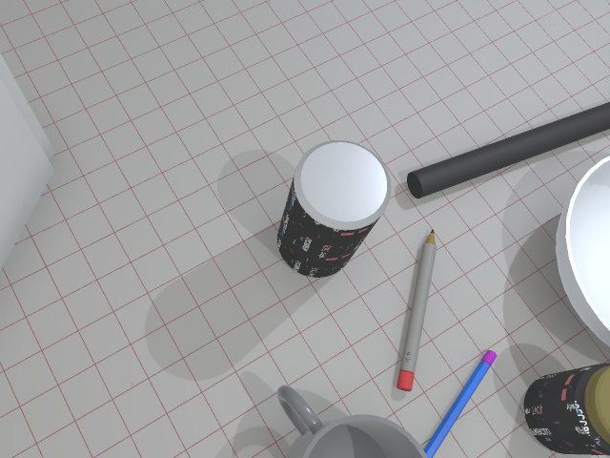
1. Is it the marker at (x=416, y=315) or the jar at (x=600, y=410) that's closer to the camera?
the jar
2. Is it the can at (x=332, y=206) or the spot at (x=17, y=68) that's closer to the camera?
the can at (x=332, y=206)
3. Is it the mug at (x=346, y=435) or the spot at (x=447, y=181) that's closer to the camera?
the mug at (x=346, y=435)
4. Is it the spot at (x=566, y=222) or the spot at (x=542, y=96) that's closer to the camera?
the spot at (x=566, y=222)
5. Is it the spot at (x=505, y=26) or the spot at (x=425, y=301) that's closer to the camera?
the spot at (x=425, y=301)
